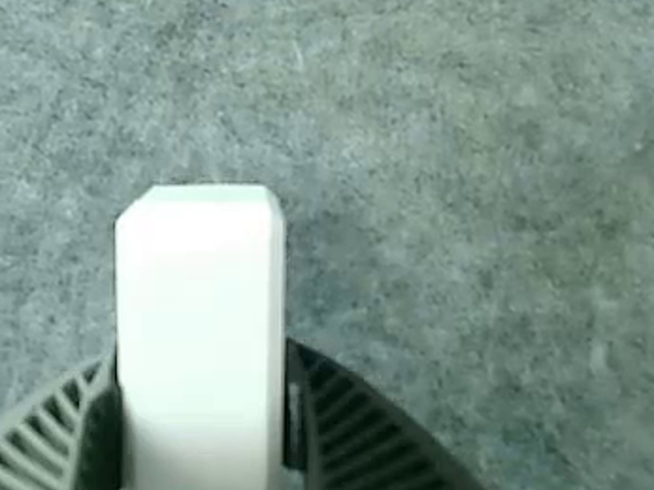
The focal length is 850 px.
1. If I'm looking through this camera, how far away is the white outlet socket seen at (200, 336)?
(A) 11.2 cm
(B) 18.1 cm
(A) 11.2 cm
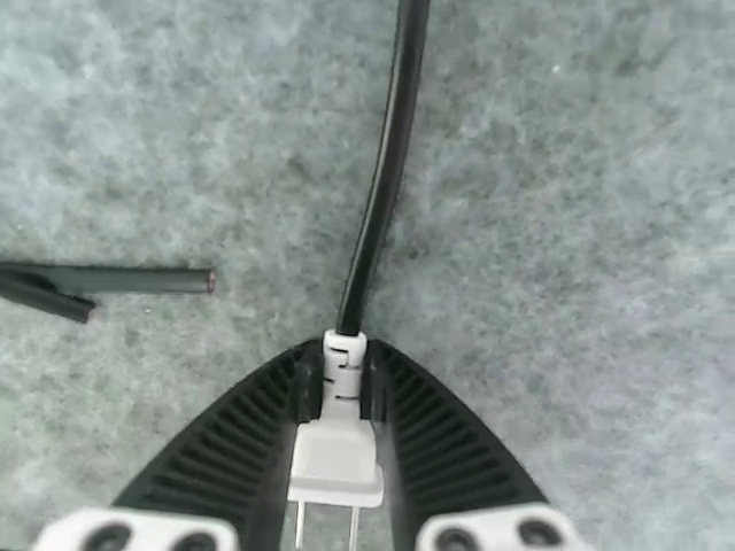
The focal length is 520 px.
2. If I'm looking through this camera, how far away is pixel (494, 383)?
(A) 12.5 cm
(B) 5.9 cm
(A) 12.5 cm
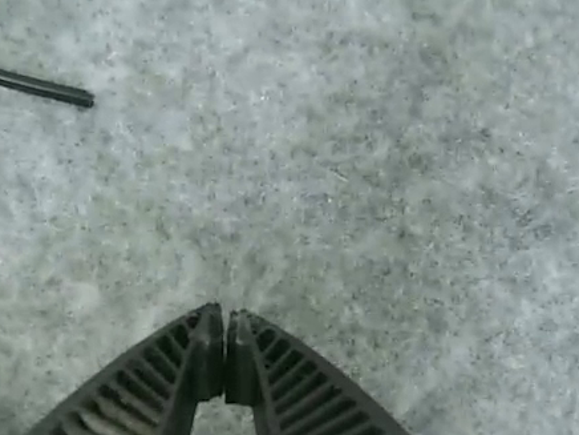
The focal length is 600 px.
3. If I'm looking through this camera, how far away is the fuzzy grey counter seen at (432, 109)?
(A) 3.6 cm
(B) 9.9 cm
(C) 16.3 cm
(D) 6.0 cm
(C) 16.3 cm
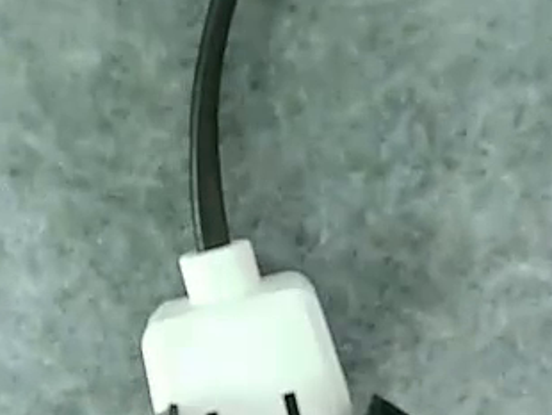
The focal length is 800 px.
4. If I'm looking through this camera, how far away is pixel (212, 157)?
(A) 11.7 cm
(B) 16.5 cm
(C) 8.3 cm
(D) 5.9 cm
(A) 11.7 cm
